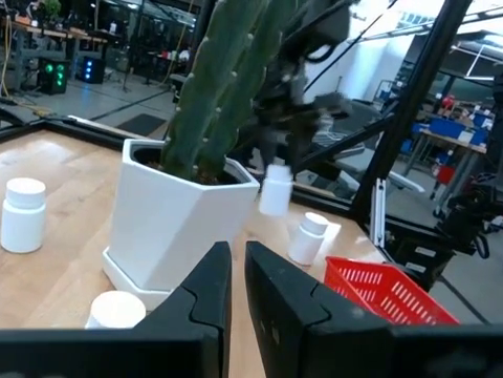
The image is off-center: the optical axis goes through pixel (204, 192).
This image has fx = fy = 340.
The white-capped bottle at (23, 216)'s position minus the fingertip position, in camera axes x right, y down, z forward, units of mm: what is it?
[-191, 5, 229]
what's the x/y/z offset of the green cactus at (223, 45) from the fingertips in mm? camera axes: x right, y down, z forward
[6, -138, 166]
